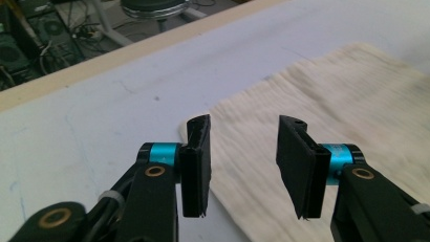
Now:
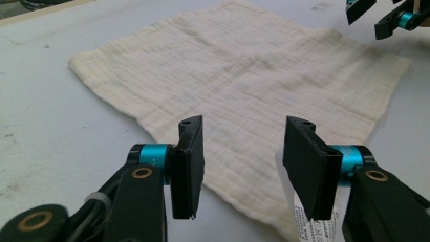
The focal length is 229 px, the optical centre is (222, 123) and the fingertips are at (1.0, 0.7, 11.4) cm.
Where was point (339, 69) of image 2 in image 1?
out of view
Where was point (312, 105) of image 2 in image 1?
out of view
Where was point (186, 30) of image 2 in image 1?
[306, 90]
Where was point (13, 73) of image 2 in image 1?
[127, 133]
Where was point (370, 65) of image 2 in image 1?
out of view
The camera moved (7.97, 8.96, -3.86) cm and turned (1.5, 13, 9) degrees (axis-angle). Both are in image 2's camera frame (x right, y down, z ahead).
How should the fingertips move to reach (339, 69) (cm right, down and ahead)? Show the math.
Match in image 1: out of view, so can't triangulate
Depth ≈ 27.3 cm
Right of the camera ≈ 14.1 cm
Down from the camera ≈ -6.5 cm
Offset = (right, down, depth) - fingertips = (14.1, -6.5, 27.3) - (1.0, 0.7, 11.4) = (13.1, -7.2, 15.9) cm
Between the fingers? no
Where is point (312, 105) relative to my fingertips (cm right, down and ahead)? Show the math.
Match in image 1: out of view, so can't triangulate
Depth ≈ 22.8 cm
Right of the camera = (x - centre x) * depth / focal length = (312 - 222) * 22.8 / 229 = 9.0 cm
Down from the camera = (y - centre y) * depth / focal length = (105 - 123) * 22.8 / 229 = -1.8 cm
Offset = (right, down, depth) - fingertips = (9.0, -1.8, 22.8) - (1.0, 0.7, 11.4) = (8.0, -2.5, 11.4) cm
Between the fingers? no
